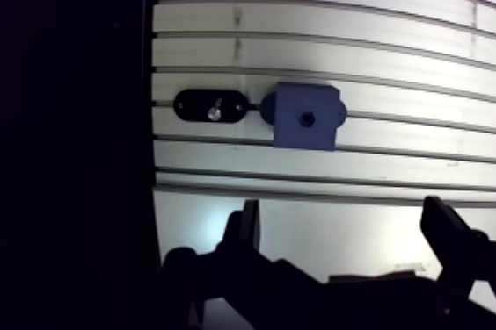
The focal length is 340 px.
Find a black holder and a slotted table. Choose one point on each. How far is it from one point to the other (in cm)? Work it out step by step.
Black holder: at (189, 104), depth ~ 44.6 cm
Slotted table: at (423, 167), depth ~ 48.5 cm
Difference in the image plane ~ 35.4 cm
Depth difference = 48.5 - 44.6 = 3.9 cm
Distance = sqrt(difference in the image plane**2 + depth difference**2) = sqrt(35.4**2 + 3.9**2) = 35.6 cm
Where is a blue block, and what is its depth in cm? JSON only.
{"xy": [299, 136], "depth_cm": 40.0}
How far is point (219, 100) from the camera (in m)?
0.44
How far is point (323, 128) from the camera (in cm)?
39.7
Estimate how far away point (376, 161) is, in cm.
48.2
